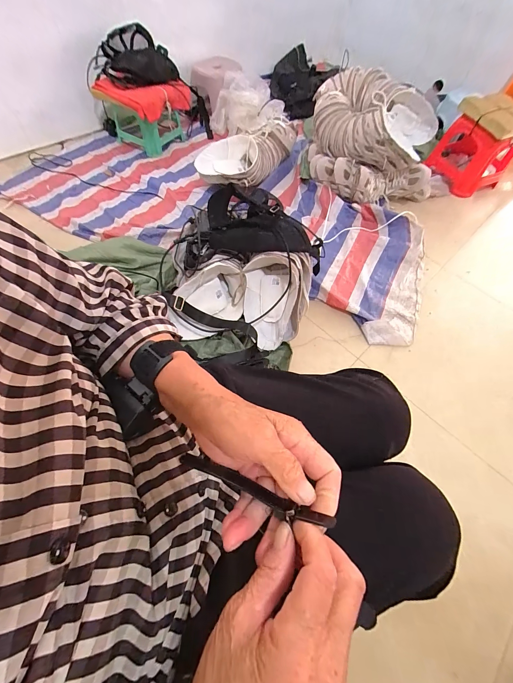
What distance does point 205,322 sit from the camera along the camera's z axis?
76.4 centimetres

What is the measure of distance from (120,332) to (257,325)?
0.564m

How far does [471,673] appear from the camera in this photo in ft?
1.808

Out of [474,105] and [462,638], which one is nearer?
[462,638]

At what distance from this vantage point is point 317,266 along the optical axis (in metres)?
0.964

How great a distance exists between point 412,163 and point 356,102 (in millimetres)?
346

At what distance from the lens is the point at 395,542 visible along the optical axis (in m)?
0.264

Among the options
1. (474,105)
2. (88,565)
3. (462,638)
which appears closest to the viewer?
(88,565)

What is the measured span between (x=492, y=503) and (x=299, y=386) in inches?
28.98

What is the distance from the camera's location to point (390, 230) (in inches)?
46.15

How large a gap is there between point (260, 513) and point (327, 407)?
0.173 metres

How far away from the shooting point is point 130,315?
28.4 cm

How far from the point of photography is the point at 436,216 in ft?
4.222

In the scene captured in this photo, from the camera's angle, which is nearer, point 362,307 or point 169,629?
point 169,629

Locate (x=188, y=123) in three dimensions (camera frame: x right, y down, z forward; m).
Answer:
(-0.395, -1.272, 1.633)

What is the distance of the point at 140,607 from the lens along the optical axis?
19.1cm

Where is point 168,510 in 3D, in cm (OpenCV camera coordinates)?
(-7.3, 14.0, 23.0)

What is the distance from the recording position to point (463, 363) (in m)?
0.874

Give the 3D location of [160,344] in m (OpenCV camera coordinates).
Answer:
(-0.094, 0.003, 0.271)

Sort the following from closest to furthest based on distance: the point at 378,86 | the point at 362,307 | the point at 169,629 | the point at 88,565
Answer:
the point at 88,565 < the point at 169,629 < the point at 362,307 < the point at 378,86

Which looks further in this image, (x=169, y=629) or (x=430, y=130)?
(x=430, y=130)

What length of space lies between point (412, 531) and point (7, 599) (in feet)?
1.001

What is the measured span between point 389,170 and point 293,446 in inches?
52.08
